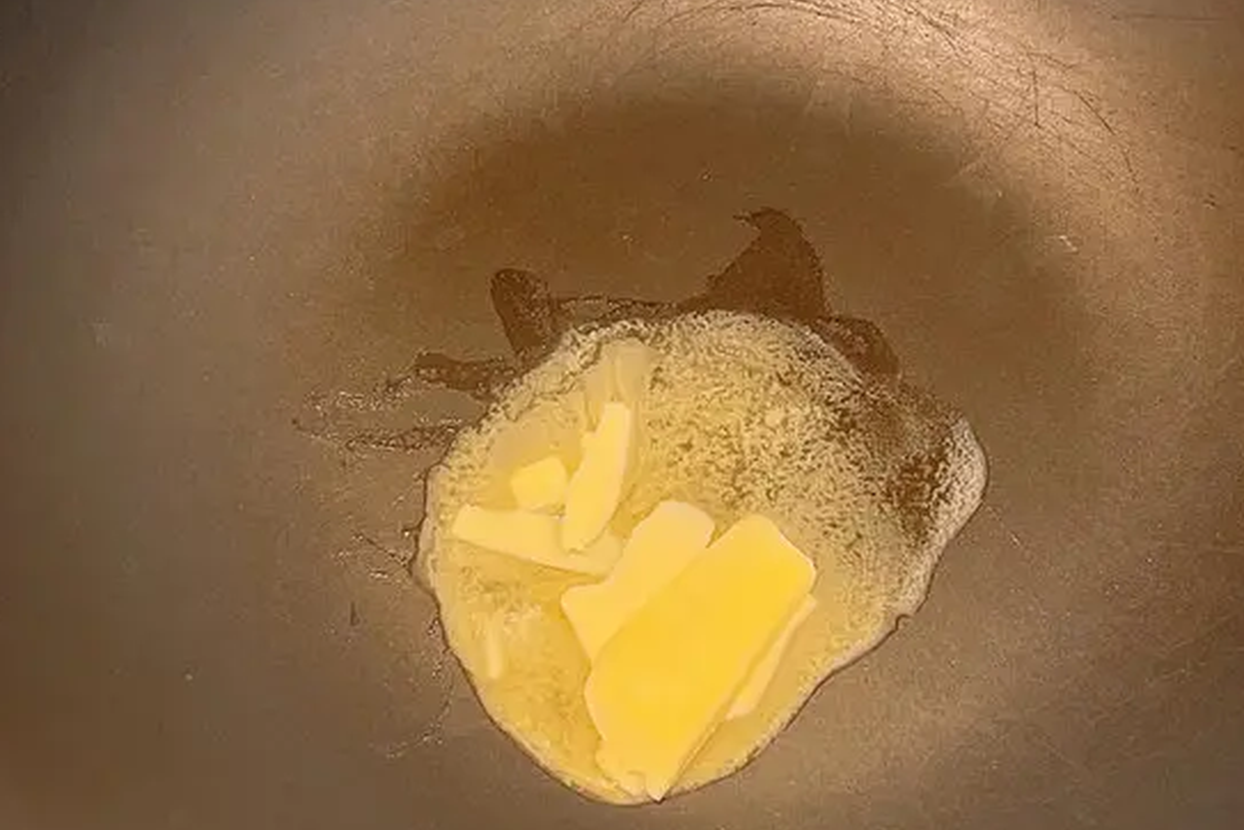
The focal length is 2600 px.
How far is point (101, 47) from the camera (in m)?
0.489
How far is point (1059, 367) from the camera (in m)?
0.511
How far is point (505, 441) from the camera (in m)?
0.508
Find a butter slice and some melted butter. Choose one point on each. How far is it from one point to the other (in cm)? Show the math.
Butter slice: pixel (693, 654), depth ≈ 47.7 cm
Melted butter: pixel (722, 466), depth ≈ 51.0 cm
Difference across the image ≈ 3.4 cm
Depth difference = 51.0 − 47.7 = 3.3 cm
Distance = √(difference across the image² + depth difference²) = √(3.4² + 3.3²) = 4.7 cm
